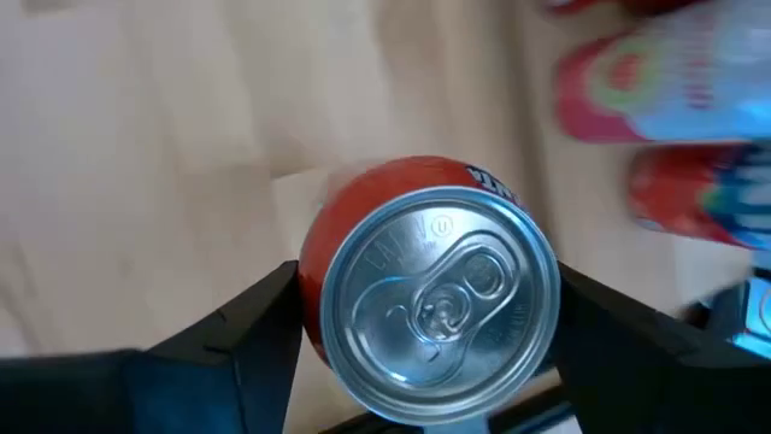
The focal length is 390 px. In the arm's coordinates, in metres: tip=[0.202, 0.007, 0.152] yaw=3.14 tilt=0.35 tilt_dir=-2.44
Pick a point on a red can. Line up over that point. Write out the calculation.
Red can: at (429, 300)
Spot straight below the gripper: (420, 283)
Offset right in the image ≈ -0.007 m (as if seen from straight overhead; perspective puts the point's pixel right of the landing spot)
Offset up in the image ≈ 0.004 m
Image right, in the arm's axes = (cos(yaw), sin(yaw)) = (cos(3.14), sin(3.14)) = (-1.000, 0.002)
Image up, in the arm's axes = (-sin(yaw), cos(yaw)) = (-0.002, -1.000)
Move = offset right × image right + offset up × image up = -0.007 × (-1.000, 0.002) + 0.004 × (-0.002, -1.000) = (0.007, -0.004) m
Target = tip + move = (0.202, 0.007) + (0.007, -0.004) = (0.209, 0.003) m
Distance to move = √(0.007² + (-0.004)²) = 0.008 m
Lined up before moving (within 0.02 m)? 0.008 < 0.02, so yes
